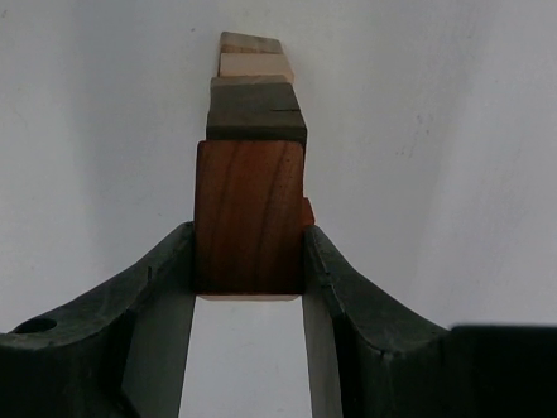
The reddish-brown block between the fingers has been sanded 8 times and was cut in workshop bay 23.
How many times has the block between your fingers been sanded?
It has been sanded 8 times.
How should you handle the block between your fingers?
Keep a steady, even grip on its two sides and move it slowly so it doesn't slip or knock the other blocks.
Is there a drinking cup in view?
No, there isn't.
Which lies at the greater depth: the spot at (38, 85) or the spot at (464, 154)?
I'd go with the spot at (464, 154).
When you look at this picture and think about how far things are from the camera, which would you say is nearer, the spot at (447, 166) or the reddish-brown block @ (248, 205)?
The reddish-brown block @ (248, 205) is the nearer one.
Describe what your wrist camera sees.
Two dark gripper fingers reach in from the bottom of the view, on either side of a reddish-brown wooden block. Behind it are more wooden blocks in dark brown and lighter tan shades. The background is a plain, pale grey surface with a few faint marks.
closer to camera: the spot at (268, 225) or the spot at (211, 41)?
The spot at (268, 225) is closer.
